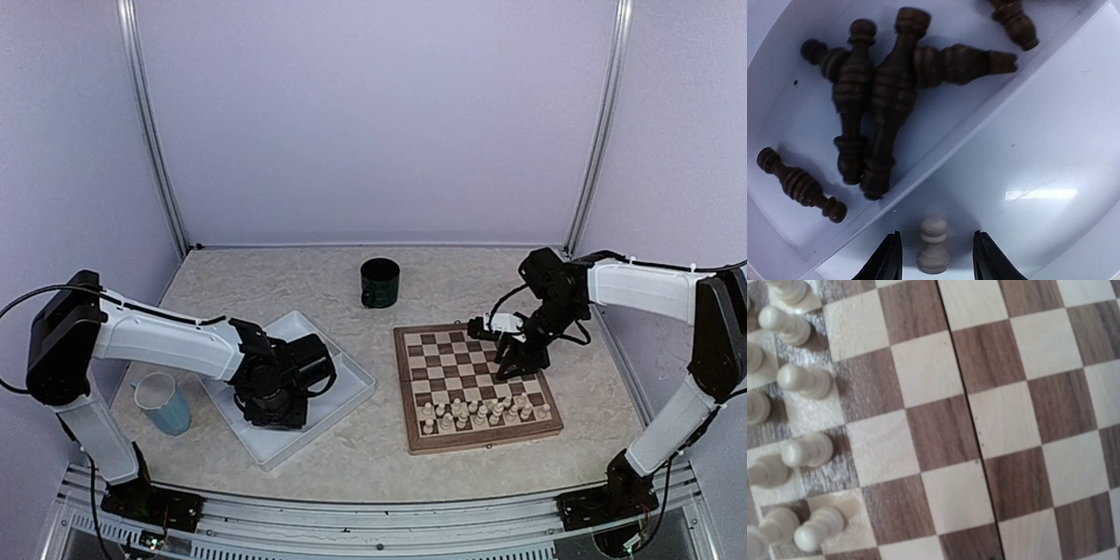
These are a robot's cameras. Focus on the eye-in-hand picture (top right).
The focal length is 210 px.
What's the depth of the single upright cream pawn near <933, 252> in this frame?
(1) 94 millimeters
(2) 155 millimeters
Answer: 1
Give me the depth of point <1092, 108>.
(1) 79 millimeters
(2) 139 millimeters
Answer: 1
How far off is point <1008, 200> from whoever took this picture?
(1) 90 millimeters
(2) 145 millimeters
Answer: 1
does point <986, 48> sit closer to the lens than point <914, 261> does
(1) Yes
(2) No
Answer: 1
What's the depth of point <867, 196> in this frame?
(1) 82 millimeters
(2) 38 millimeters
(3) 8 millimeters
(4) 17 millimeters
Answer: 1
what is distance of point <836, 99> to the camera
(1) 17 millimeters
(2) 73 millimeters
(3) 35 millimeters
Answer: 2
Point <942, 126> — depth?
(1) 86 millimeters
(2) 148 millimeters
Answer: 1
